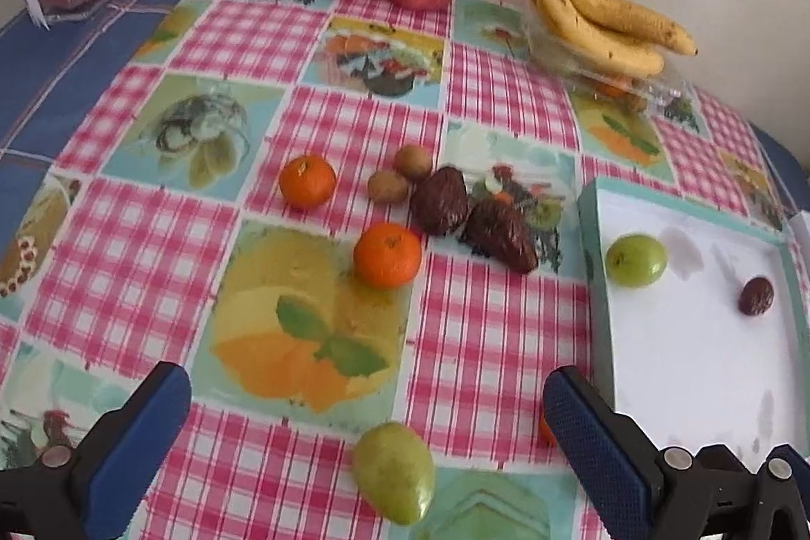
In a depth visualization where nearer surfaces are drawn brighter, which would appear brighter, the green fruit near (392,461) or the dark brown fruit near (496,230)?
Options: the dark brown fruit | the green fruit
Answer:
the green fruit
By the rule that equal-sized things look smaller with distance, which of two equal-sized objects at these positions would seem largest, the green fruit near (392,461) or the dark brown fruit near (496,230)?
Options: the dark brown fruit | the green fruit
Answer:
the green fruit
